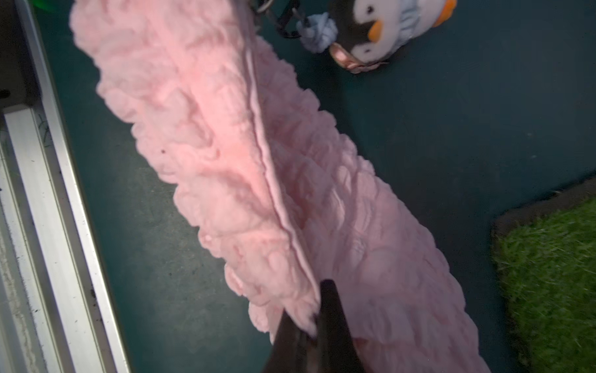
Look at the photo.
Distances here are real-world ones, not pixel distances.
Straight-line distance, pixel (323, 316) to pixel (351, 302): 6 cm.
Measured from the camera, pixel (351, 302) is 13 cm away.
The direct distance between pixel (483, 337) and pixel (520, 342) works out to 4 cm.
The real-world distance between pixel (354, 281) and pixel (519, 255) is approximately 22 cm.
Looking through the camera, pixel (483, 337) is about 24 cm away.
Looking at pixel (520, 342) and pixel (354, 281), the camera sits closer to pixel (354, 281).
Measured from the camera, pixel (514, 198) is 24 cm away.
